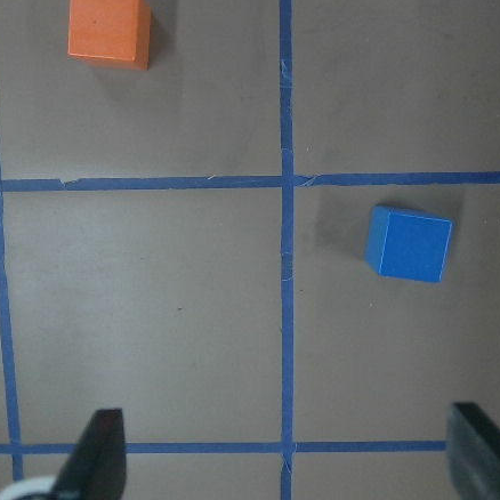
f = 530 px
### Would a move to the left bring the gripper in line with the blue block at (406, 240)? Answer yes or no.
No

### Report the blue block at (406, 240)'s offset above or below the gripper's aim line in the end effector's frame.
Up: 21mm

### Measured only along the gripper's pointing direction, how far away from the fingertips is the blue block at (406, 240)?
239mm

